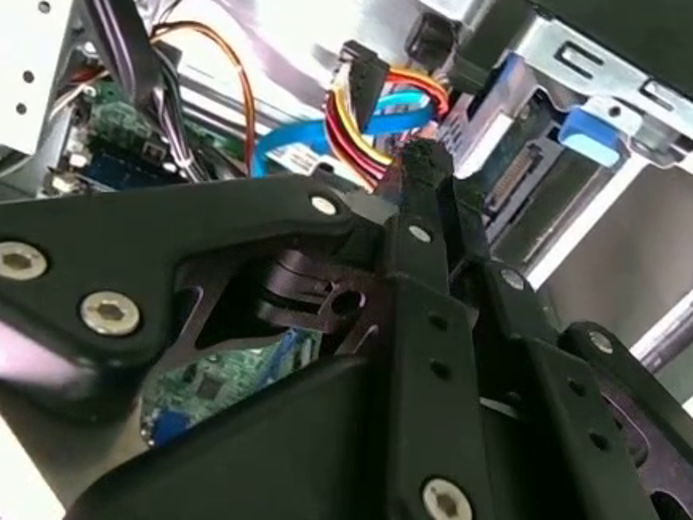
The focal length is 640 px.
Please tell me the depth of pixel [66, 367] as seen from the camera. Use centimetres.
~6.6 cm
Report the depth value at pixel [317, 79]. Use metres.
~0.327 m
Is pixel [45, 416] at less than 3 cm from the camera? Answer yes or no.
no
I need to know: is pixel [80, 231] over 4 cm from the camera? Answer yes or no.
yes
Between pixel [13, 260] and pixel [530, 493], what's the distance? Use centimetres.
~6.7 cm
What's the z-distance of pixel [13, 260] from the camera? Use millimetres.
~72 mm
